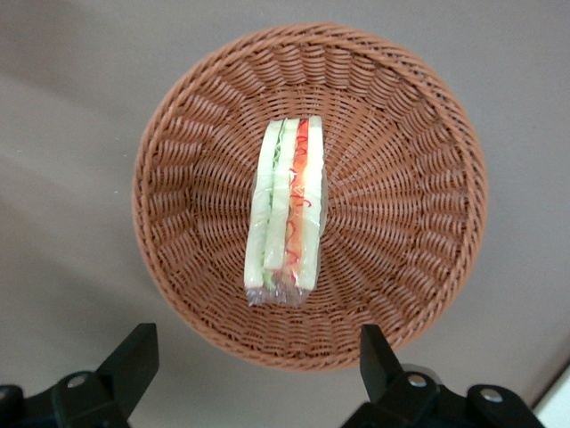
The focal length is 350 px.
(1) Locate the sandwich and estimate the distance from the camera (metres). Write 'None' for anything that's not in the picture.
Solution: 287,212, 0.238 meters
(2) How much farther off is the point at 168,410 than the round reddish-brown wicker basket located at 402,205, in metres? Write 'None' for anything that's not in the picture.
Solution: 0.084 meters
